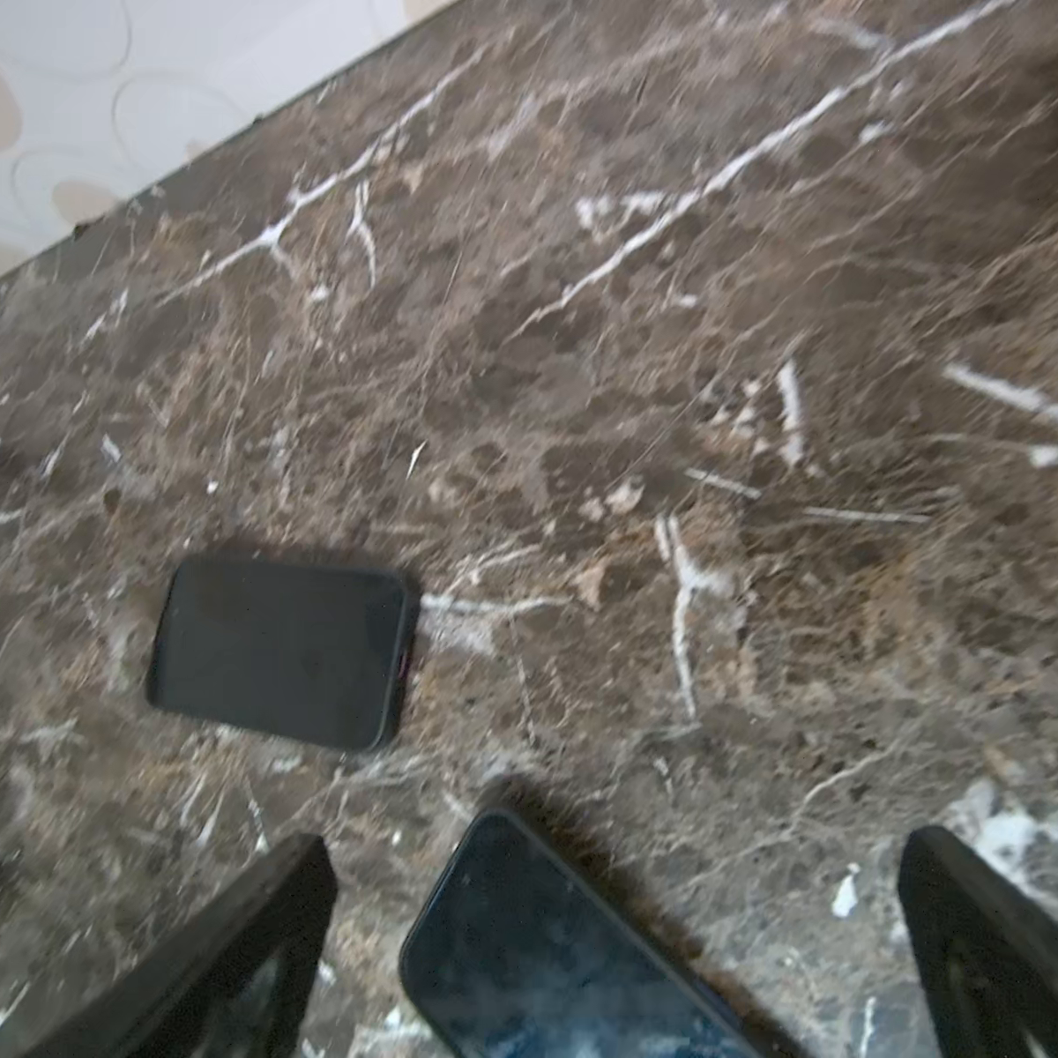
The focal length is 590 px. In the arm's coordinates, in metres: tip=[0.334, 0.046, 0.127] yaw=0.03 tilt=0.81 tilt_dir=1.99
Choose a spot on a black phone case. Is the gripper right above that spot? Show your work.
Black phone case: pixel (515, 813)
Going straight down, the gripper lands at: (742, 776)
Gap right in the picture ≈ -0.080 m
Gap up in the picture ≈ -0.015 m
Picture right, in the arm's axes = (cos(yaw), sin(yaw)) = (cos(0.03), sin(0.03)) = (1.000, 0.030)
Picture up, in the arm's axes = (-sin(yaw), cos(yaw)) = (-0.030, 1.000)
Move = gap right * picture right + gap up * picture up = -0.080 * (1.000, 0.030) + (-0.015) * (-0.030, 1.000) = (-0.080, -0.017) m
Goal = tip + move = (0.334, 0.046) + (-0.080, -0.017) = (0.254, 0.029) m
Length of the move = sqrt((-0.080)^2 + (-0.017)^2) = 0.082 m
Lined up (within 0.02 m)? 0.082 >= 0.02, so no
